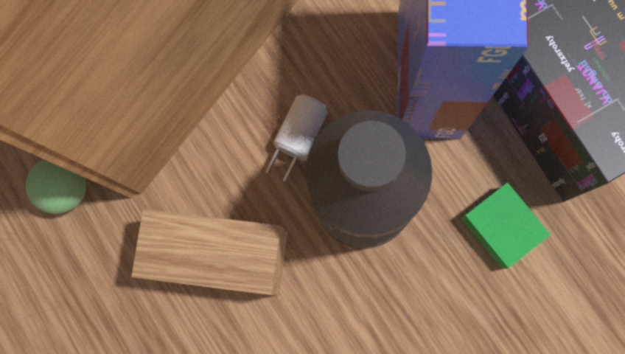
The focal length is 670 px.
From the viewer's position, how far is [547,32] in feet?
1.242

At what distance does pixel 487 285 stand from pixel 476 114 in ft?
0.380

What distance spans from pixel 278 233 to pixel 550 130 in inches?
6.73

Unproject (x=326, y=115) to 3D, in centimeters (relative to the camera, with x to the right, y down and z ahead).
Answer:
(1.0, -4.2, 45.7)

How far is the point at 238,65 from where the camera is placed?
1.487ft

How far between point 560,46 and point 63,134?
0.268m

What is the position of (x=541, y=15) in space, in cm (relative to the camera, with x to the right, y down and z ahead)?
(12.9, -9.1, 38.0)

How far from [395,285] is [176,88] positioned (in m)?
0.185

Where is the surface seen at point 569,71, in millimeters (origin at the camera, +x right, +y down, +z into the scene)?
(143, -59, 374)

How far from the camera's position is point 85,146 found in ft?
1.119

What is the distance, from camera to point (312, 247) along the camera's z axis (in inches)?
17.40

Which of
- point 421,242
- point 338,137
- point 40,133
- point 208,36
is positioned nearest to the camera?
point 40,133

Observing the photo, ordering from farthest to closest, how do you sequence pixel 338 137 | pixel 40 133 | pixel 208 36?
pixel 208 36 > pixel 338 137 > pixel 40 133

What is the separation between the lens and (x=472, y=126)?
451 millimetres

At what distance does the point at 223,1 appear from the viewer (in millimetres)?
370

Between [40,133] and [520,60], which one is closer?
[40,133]

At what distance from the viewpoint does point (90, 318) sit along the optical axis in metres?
0.441

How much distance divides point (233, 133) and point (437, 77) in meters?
0.177

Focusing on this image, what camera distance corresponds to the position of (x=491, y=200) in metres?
0.424

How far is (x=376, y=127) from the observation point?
30.2 centimetres

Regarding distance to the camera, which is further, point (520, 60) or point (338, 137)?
point (520, 60)

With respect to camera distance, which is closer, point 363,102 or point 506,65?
point 506,65

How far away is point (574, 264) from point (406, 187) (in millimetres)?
171
